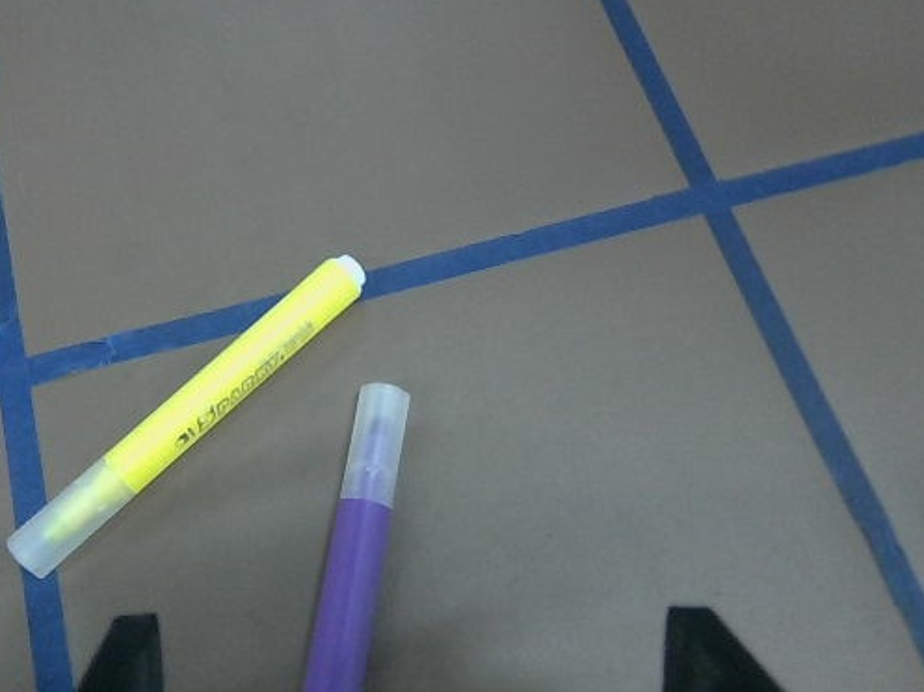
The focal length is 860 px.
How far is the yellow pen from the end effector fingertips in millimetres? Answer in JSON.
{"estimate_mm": 112}
